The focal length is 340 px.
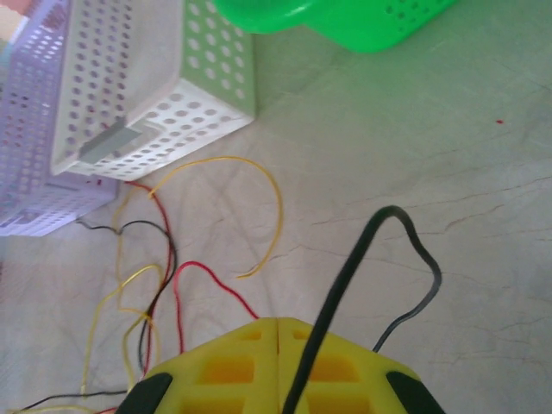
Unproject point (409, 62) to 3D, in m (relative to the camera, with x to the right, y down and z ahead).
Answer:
(0.083, -0.088, 0.203)

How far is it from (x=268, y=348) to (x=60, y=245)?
0.522m

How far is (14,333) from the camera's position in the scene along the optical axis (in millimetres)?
547

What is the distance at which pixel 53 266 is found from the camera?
495 millimetres

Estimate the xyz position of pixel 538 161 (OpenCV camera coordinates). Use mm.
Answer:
(123, -21, 155)

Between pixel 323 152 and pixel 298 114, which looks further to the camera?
pixel 298 114

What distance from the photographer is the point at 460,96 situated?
18.2 cm

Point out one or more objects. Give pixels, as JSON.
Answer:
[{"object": "black cable", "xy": [374, 224]}]

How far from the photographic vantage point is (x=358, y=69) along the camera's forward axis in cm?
22.5

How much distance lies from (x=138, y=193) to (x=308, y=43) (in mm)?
239

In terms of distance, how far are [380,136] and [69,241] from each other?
453 mm

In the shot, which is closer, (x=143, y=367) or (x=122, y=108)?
(x=143, y=367)

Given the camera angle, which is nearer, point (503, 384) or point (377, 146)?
point (503, 384)

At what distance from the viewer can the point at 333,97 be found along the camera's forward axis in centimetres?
23.4

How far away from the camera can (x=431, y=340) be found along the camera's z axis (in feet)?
0.554

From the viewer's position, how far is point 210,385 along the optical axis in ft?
0.199

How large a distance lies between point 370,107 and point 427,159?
0.171 feet

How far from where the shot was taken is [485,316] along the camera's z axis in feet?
0.514
